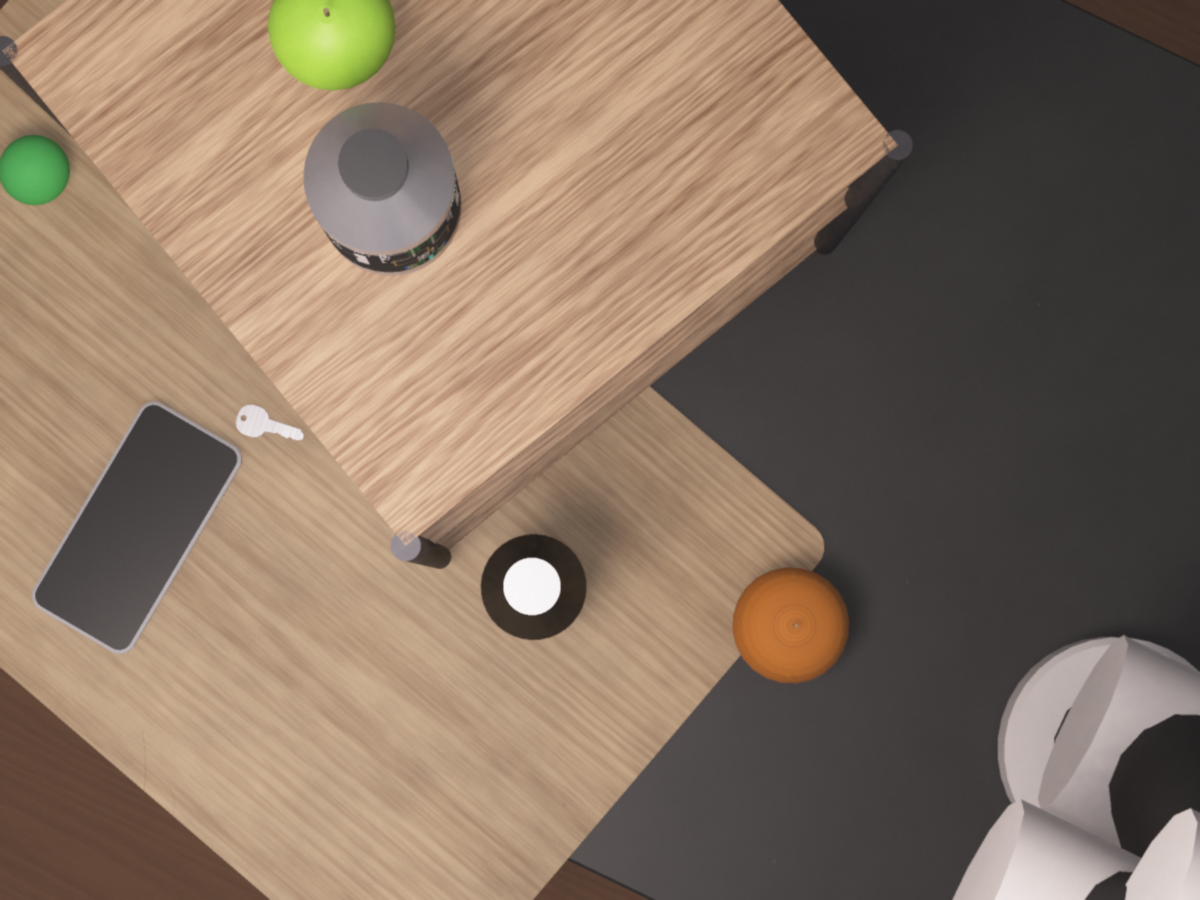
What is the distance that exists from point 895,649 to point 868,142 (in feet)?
1.538

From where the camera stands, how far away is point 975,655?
1.784m

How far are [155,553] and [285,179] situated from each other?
1.425 ft

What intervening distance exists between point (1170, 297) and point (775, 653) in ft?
1.106

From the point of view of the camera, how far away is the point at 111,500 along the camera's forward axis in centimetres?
177.2

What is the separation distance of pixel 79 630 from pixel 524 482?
285 mm

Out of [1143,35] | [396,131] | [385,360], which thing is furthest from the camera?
[1143,35]

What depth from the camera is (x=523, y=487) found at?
1777mm

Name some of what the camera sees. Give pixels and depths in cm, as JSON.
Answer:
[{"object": "phone", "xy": [137, 527], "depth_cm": 177.1}, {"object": "bottle", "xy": [533, 587], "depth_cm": 155.0}]

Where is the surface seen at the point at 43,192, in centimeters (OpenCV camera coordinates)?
(-33.6, -15.5, 175.5)

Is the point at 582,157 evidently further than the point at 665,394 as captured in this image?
No

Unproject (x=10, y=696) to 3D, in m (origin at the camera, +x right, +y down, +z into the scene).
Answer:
(-0.501, 0.209, 2.473)

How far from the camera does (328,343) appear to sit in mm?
1396

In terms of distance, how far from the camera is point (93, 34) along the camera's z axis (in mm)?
1402

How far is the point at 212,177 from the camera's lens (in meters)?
1.400

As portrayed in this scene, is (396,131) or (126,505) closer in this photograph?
(396,131)

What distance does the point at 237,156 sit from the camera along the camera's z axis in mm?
1400

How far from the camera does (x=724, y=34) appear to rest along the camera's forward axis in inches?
55.37
